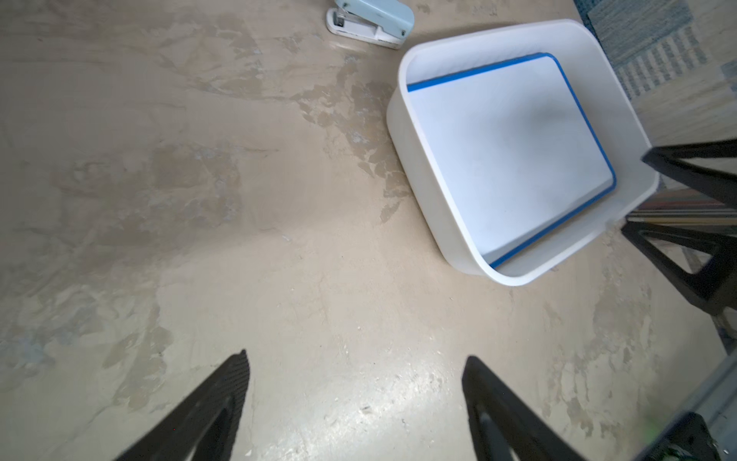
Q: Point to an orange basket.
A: I'd need a view that shows the orange basket, and this one doesn't.
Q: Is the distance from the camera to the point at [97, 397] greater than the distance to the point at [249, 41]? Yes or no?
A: no
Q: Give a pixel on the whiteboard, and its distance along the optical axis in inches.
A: [506, 155], 13.1 inches
